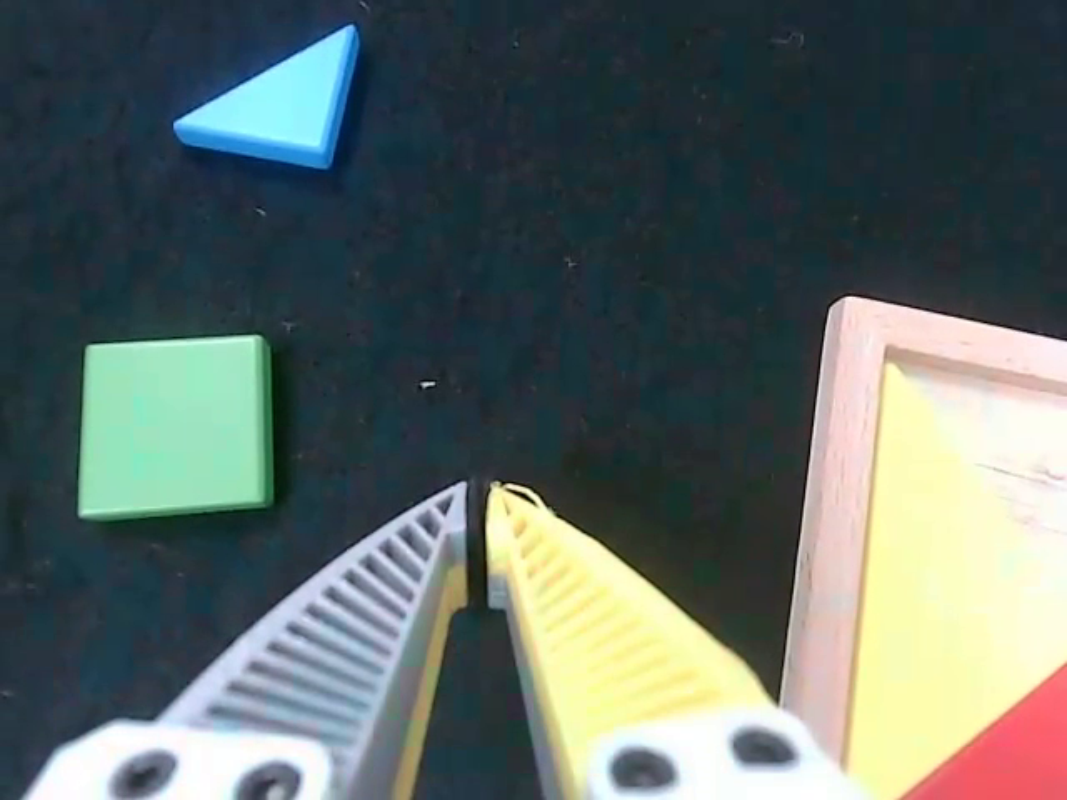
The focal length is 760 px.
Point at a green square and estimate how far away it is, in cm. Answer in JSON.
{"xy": [175, 425], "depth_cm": 15.2}
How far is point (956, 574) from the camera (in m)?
0.160
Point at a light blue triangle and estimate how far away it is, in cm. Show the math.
Position in the image: (275, 109)
Edge pixels: (262, 73), (313, 167)
Span in the image = √((313 - 262)² + (167 - 73)²) = 107 px
True span ≈ 2.5 cm
Distance from the camera = focal length · true span / span in the image = 760 · 2.5 / 107 = 17.8 cm
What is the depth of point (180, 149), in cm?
17.5
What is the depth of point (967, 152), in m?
0.185
